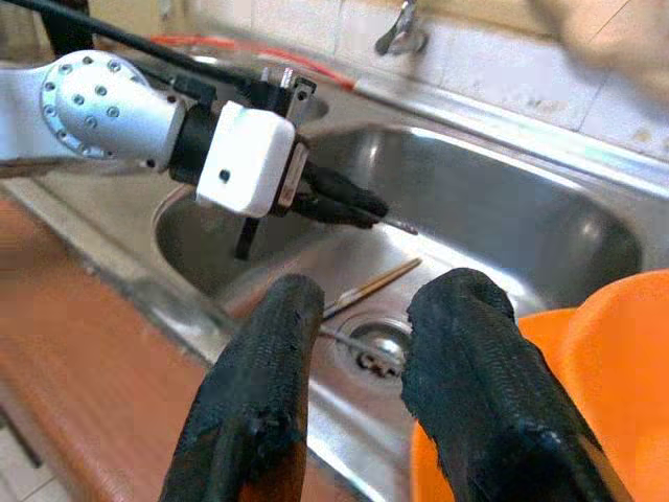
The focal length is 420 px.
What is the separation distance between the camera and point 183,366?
0.212 m

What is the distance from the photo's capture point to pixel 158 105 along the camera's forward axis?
8.71 inches

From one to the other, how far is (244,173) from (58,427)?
135 mm

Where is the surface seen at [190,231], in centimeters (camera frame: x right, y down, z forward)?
(-12.4, -1.4, 36.3)

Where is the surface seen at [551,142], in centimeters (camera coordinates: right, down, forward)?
(25.4, -12.3, 49.1)

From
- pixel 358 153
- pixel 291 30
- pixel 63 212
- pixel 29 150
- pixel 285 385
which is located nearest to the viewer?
pixel 285 385

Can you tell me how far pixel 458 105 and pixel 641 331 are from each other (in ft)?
1.372

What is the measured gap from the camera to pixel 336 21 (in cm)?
64.4

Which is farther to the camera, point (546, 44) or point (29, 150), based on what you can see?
point (546, 44)

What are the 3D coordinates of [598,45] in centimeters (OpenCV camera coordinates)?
(27.5, -21.0, 43.7)

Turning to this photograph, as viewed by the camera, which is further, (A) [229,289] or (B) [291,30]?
(B) [291,30]

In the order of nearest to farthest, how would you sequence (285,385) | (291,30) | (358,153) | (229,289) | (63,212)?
(285,385) < (63,212) < (229,289) < (358,153) < (291,30)

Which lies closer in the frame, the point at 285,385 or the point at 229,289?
the point at 285,385

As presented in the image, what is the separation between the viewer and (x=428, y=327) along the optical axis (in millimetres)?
90

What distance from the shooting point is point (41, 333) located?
0.714 feet

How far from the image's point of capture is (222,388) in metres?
0.065

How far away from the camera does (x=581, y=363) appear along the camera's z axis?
6.55 inches

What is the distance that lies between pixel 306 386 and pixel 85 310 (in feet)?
0.692

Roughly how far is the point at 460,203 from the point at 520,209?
0.070 m

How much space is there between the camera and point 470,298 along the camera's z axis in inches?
3.39

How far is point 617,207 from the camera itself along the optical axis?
1.333 feet

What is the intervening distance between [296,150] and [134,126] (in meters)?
0.091

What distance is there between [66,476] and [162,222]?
18.8 centimetres
